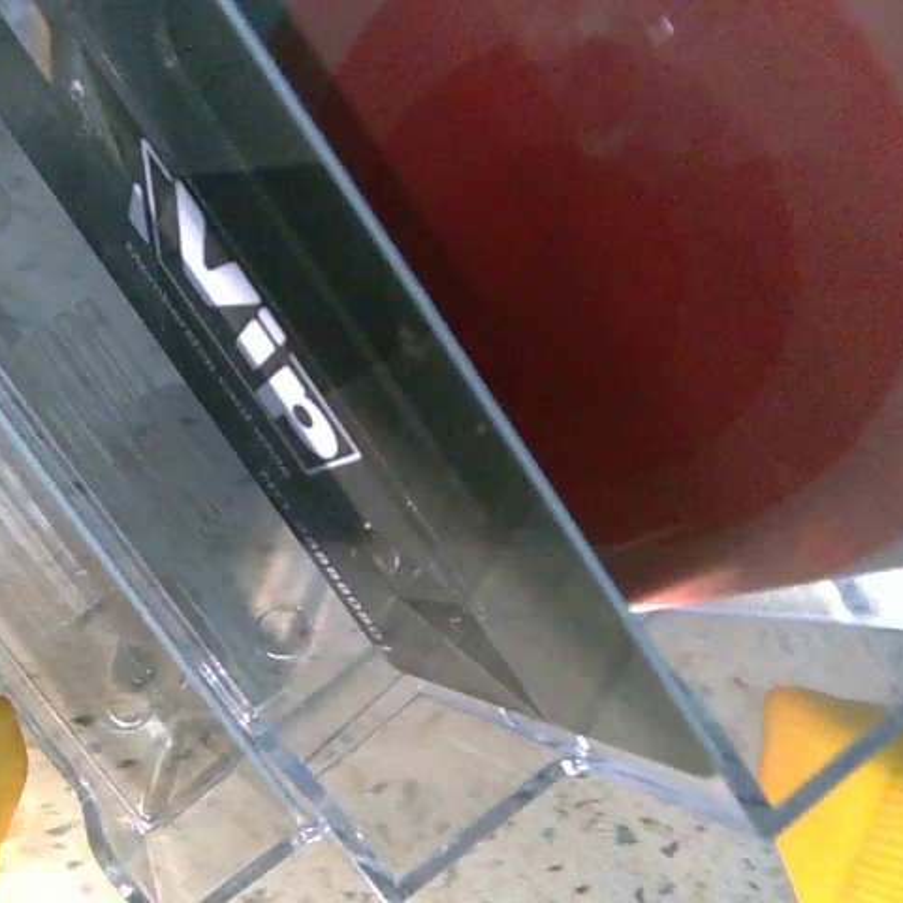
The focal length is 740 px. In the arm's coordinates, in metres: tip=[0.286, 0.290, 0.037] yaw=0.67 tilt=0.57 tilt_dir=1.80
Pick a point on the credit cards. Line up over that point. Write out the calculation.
Credit cards: pixel (241, 350)
Going straight down, the gripper lands at: (344, 685)
Error right in the image ≈ -0.019 m
Error up in the image ≈ 0.046 m
Image right, in the arm's axes = (cos(yaw), sin(yaw)) = (cos(0.67), sin(0.67)) = (0.784, 0.621)
Image up, in the arm's axes = (-sin(yaw), cos(yaw)) = (-0.621, 0.784)
Move = error right × image right + error up × image up = -0.019 × (0.784, 0.621) + 0.046 × (-0.621, 0.784) = (-0.043, 0.024) m
New position = tip + move = (0.286, 0.290) + (-0.043, 0.024) = (0.243, 0.314) m
Length of the move = √((-0.043)² + 0.024²) = 0.049 m
Lined up already (within 0.02 m)? 0.049 ≥ 0.02, so no
